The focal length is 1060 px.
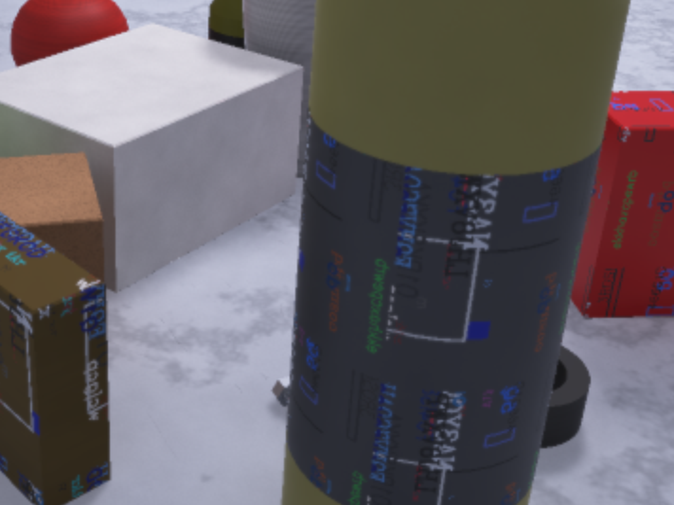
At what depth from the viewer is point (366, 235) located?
0.272m

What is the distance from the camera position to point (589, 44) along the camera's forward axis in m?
0.249

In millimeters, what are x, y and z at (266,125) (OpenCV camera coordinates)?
(-35, -63, 529)

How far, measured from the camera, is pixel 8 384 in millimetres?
339

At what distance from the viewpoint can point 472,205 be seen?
0.853ft

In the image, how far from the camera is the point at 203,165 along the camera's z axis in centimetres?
49.6

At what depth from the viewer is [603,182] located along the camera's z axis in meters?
0.466

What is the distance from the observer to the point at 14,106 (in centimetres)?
46.8

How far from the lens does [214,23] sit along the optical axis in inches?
24.32
